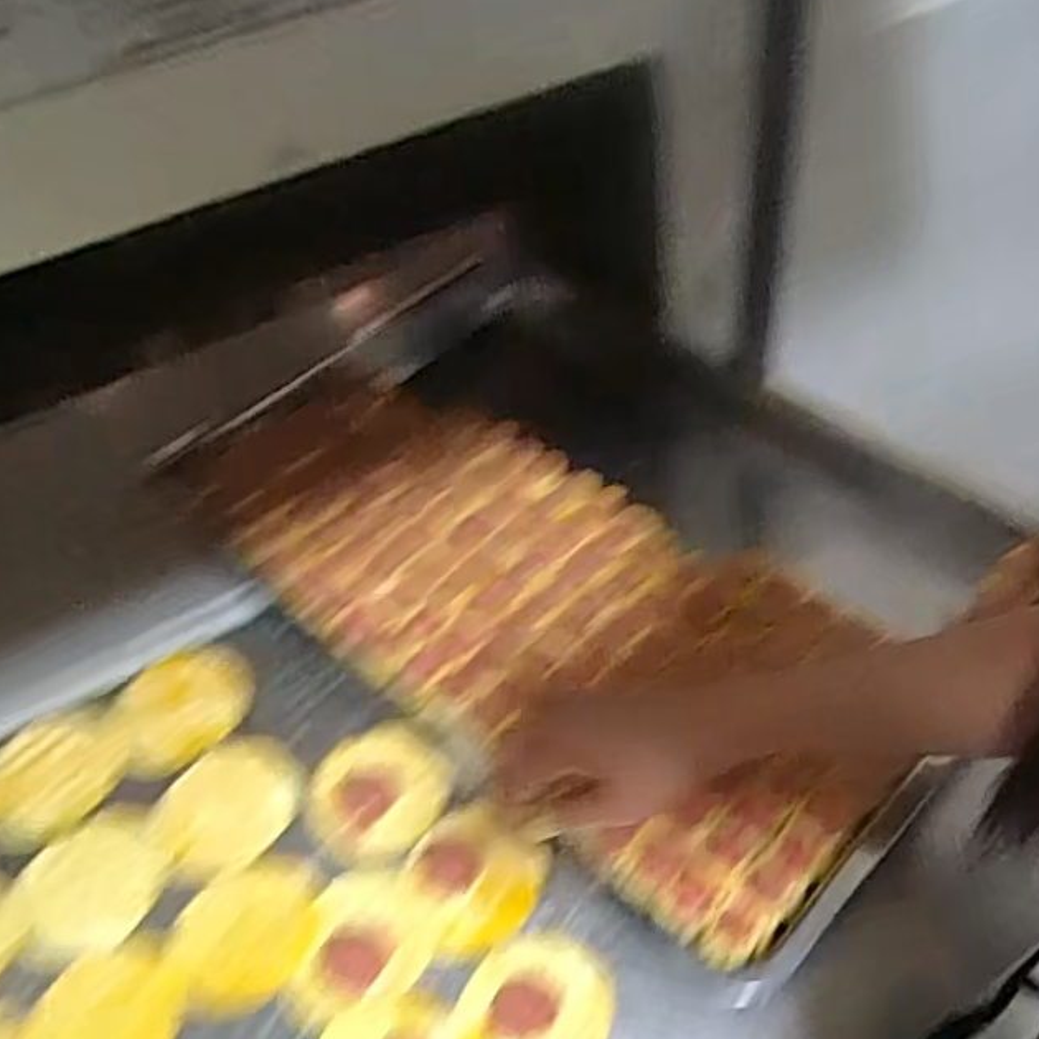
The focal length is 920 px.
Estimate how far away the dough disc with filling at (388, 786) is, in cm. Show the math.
Endpoints: (428, 740), (324, 848)
Real span: about 9.4 cm
Span in pixels = sqrt((428 - 324)^2 + (848 - 740)^2) = 150 px
Distance from the camera = focal length * real span / span in pixels = 920 * 9.4 / 150 = 57.7 cm
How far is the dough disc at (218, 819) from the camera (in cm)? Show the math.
Endpoints: (176, 869), (297, 765)
Real span: about 10.0 cm
Span in pixels = sqrt((297 - 176)^2 + (869 - 765)^2) = 160 px
Distance from the camera = focal length * real span / span in pixels = 920 * 10.0 / 160 = 57.5 cm
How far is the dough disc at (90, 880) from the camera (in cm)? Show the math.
Endpoints: (27, 931), (161, 848)
Real span: about 9.5 cm
Span in pixels = sqrt((161 - 27)^2 + (931 - 848)^2) = 158 px
Distance from the camera = focal length * real span / span in pixels = 920 * 9.5 / 158 = 55.3 cm
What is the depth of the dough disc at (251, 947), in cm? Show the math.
Endpoints: (243, 871), (243, 1014)
Real span: about 8.3 cm
Span in pixels = 1014 - 871 = 143 px
Distance from the camera = focal length * real span / span in pixels = 920 * 8.3 / 143 = 53.4 cm
